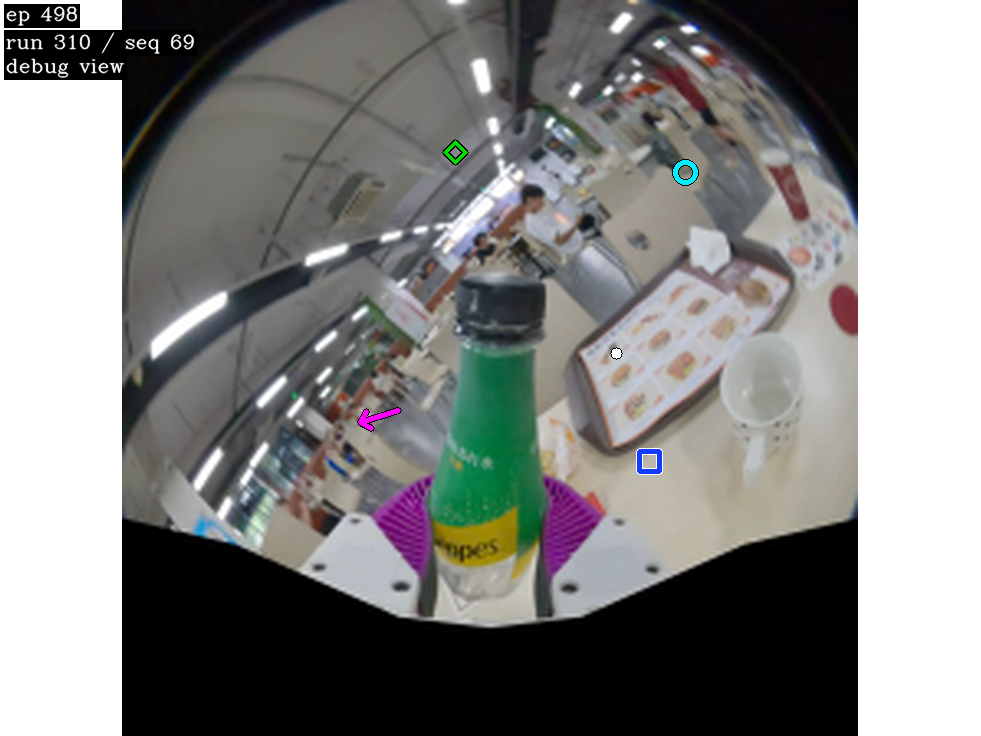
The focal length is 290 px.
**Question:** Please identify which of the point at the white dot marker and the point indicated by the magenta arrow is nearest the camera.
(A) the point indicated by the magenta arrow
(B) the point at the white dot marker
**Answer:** (B) the point at the white dot marker

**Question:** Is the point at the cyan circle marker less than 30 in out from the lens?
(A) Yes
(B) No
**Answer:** (B) No

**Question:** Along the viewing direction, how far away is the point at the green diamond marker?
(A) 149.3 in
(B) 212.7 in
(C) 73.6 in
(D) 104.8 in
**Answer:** (B) 212.7 in

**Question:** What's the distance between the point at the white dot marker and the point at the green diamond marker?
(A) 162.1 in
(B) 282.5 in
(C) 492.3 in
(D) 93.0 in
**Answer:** (B) 282.5 in

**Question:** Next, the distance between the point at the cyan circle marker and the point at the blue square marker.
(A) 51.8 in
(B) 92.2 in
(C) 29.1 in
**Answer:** (B) 92.2 in

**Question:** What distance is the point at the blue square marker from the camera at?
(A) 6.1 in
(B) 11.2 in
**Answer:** (B) 11.2 in

